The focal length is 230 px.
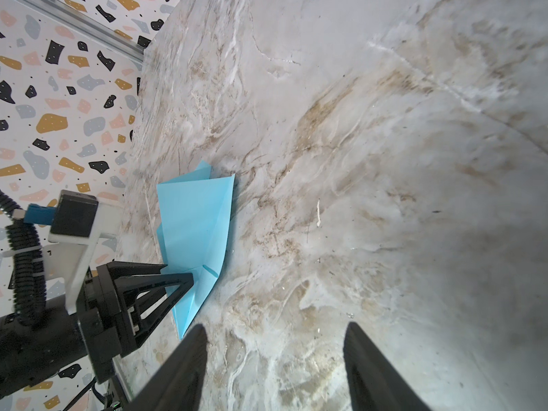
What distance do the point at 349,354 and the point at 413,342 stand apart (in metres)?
0.06

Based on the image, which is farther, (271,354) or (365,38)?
(271,354)

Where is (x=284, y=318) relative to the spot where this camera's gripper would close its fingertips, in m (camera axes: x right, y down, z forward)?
(0.009, 0.034, 0.089)

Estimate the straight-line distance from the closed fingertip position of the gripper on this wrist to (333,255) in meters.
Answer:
0.08

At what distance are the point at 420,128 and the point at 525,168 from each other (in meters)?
0.05

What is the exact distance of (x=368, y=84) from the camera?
0.515ft

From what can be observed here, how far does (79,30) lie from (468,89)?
0.84m

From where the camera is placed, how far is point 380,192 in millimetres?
142

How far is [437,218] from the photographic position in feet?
0.40

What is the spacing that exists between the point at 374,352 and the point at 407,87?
5.39 inches

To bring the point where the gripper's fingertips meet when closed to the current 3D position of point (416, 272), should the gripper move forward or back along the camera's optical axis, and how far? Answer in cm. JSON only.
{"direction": "forward", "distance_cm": 2.9}

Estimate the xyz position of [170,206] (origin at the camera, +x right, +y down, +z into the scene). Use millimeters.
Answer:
(-113, 1, 253)

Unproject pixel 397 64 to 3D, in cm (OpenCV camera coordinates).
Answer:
(7.8, -8.4, 14.4)

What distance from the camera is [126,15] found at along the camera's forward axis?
0.56 metres

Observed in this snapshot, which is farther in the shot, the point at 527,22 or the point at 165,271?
the point at 165,271

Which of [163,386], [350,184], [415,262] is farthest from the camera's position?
[350,184]

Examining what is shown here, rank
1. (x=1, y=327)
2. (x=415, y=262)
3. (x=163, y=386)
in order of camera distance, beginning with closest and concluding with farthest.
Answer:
1. (x=163, y=386)
2. (x=415, y=262)
3. (x=1, y=327)

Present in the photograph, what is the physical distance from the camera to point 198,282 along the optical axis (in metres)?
0.28

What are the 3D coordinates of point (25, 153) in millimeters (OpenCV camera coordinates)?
(-575, -114, 538)

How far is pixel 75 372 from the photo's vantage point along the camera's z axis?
1.982 feet

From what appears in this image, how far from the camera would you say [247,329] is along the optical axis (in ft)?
0.70

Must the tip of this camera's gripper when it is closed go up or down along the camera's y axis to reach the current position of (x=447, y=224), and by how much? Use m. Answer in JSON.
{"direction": "up", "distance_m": 0.041}

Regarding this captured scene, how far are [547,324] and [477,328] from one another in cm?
2.3

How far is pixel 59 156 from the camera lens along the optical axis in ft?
1.89

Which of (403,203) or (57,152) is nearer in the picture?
(403,203)

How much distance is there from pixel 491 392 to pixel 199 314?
0.26 m

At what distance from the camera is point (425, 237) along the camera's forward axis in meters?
0.12
